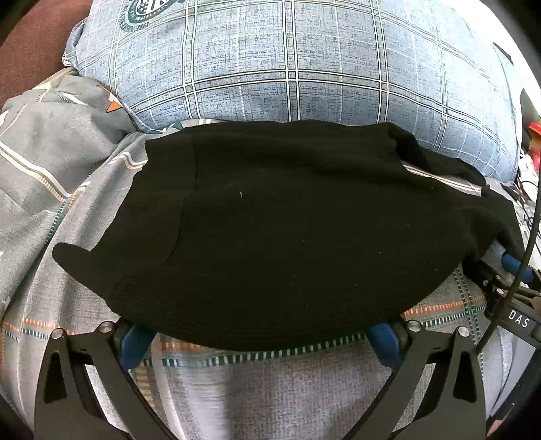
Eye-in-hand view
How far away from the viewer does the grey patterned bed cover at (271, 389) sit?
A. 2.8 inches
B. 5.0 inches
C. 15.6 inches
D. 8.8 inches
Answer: A.
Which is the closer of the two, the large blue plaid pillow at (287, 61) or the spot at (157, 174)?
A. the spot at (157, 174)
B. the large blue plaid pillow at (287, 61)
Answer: A.
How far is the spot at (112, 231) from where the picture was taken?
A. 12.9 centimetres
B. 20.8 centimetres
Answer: A.
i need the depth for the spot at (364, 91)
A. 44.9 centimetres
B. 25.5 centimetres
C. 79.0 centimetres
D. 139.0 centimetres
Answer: B.
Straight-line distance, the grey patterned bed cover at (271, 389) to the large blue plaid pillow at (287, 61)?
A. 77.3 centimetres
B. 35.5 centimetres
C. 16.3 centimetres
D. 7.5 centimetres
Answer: B.
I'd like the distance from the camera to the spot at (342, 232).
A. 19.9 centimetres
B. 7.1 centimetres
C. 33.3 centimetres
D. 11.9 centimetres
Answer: D.
